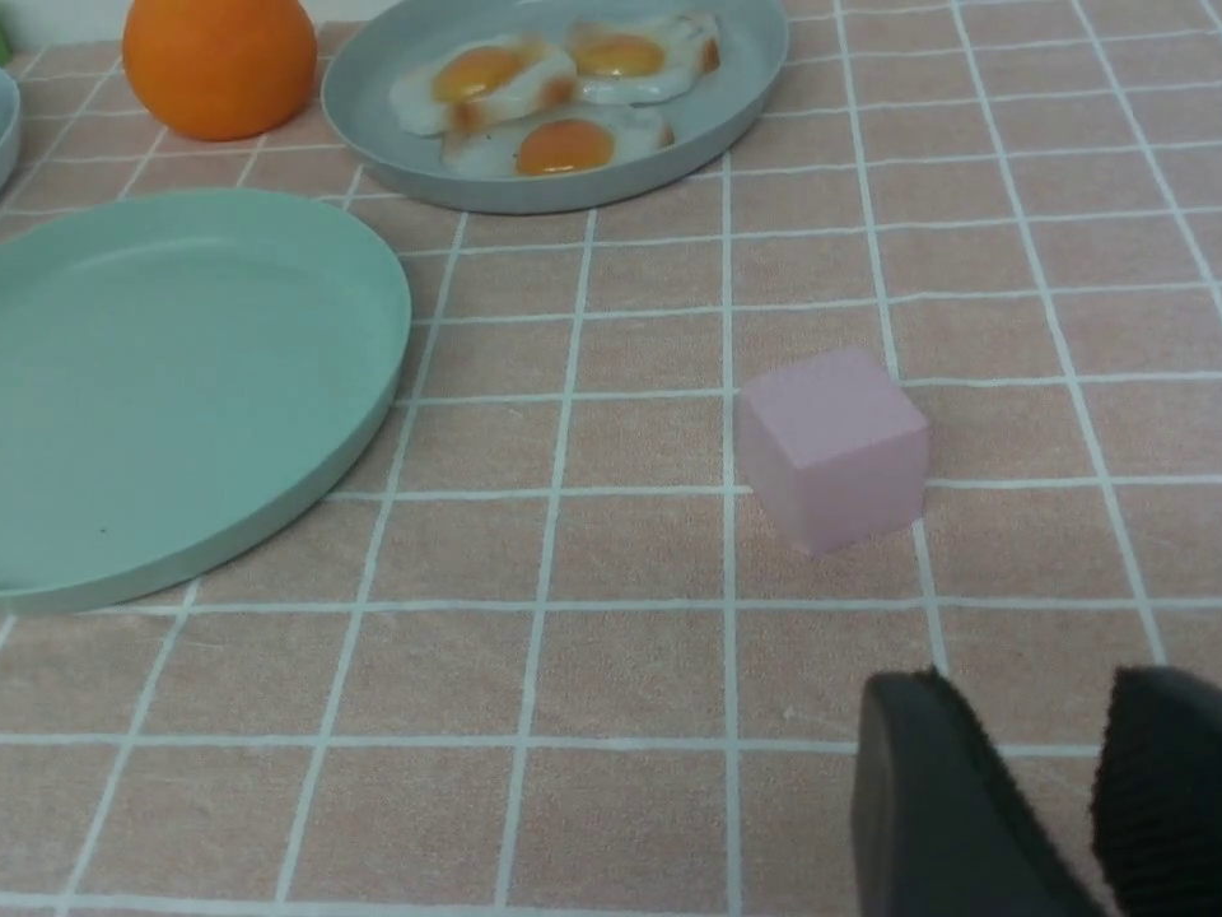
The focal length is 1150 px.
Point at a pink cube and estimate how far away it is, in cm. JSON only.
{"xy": [831, 447], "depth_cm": 27.1}
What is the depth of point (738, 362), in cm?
34.9
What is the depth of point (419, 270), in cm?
40.5
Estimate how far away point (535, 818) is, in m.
0.25
